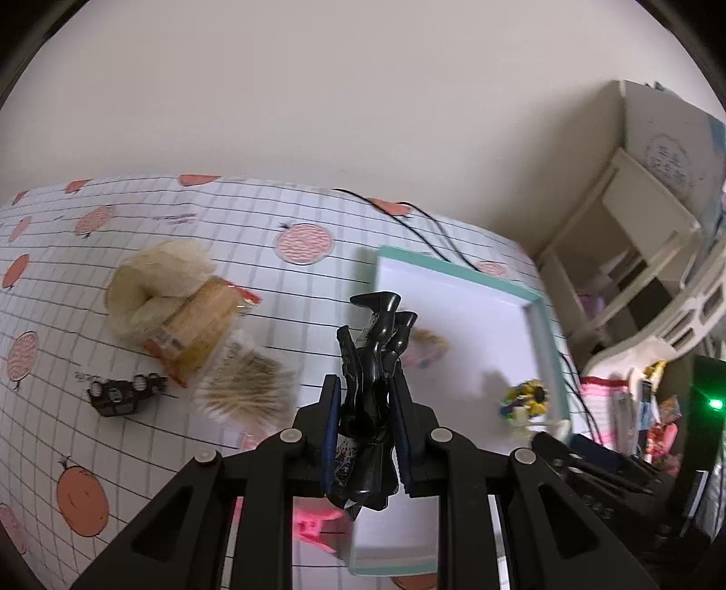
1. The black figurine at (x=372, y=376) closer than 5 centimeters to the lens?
No.
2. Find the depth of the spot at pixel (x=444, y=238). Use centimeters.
Approximately 37.8 centimeters.
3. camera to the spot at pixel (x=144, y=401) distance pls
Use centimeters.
Approximately 16.3 centimeters.
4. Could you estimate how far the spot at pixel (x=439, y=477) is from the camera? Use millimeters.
Approximately 65 millimeters.
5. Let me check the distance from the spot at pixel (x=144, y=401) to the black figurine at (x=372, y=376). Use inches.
Approximately 7.4 inches.
